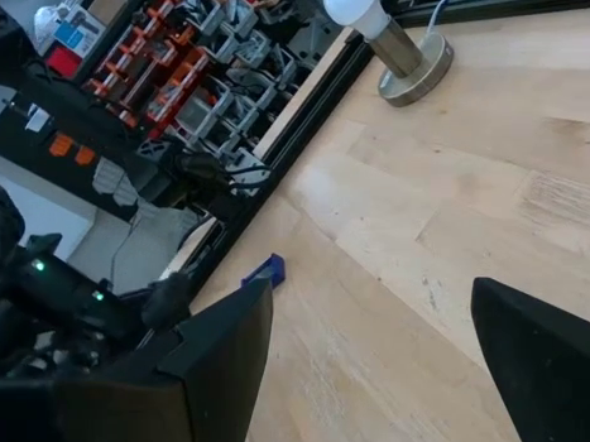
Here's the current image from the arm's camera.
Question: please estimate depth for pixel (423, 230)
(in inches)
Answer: 13.9 in

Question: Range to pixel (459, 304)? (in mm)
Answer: 288 mm

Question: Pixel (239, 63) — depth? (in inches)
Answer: 83.4 in

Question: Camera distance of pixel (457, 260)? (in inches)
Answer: 12.1 in

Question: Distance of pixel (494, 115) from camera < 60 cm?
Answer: Yes

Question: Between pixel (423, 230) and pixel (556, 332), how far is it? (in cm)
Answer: 29.4 cm

